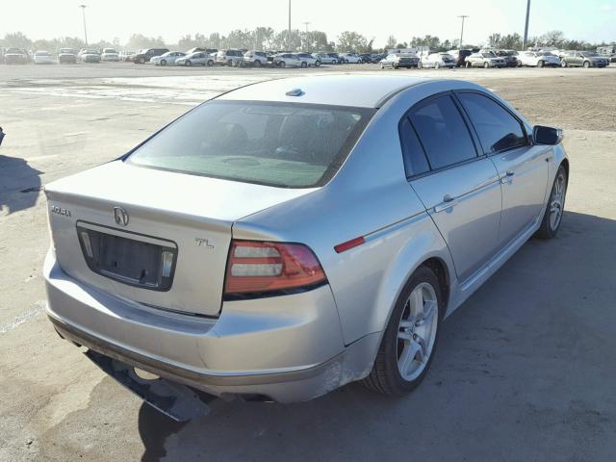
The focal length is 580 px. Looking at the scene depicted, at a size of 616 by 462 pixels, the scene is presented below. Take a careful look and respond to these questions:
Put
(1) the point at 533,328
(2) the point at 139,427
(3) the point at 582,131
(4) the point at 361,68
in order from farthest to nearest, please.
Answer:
(4) the point at 361,68
(3) the point at 582,131
(1) the point at 533,328
(2) the point at 139,427

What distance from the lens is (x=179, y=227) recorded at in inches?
98.0

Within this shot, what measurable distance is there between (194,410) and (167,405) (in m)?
0.13

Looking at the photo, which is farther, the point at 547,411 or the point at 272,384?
the point at 547,411

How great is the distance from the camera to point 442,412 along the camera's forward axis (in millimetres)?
3084

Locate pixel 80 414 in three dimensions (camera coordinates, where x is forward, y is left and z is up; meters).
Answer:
(3.12, 1.23, -0.99)

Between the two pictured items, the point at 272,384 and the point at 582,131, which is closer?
the point at 272,384

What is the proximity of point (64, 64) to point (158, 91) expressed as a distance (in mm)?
53204

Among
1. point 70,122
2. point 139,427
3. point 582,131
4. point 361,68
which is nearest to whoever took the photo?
point 139,427

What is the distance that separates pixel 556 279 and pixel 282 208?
314 centimetres

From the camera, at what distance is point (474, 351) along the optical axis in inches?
145

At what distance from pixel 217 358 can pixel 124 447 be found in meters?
0.88

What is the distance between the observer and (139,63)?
6925 centimetres

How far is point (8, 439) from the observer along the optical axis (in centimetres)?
293

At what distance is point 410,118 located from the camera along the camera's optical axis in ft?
11.1

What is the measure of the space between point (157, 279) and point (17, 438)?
1.20 metres

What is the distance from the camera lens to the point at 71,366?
360cm

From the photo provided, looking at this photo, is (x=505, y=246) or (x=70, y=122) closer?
(x=505, y=246)

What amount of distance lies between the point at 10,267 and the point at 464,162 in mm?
4023

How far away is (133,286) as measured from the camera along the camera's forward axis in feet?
8.73

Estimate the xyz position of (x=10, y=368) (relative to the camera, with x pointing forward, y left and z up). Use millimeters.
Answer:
(3566, 1834, -844)

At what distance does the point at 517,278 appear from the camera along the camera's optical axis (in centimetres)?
480

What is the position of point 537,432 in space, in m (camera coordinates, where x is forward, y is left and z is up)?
(2.90, -1.15, -1.01)
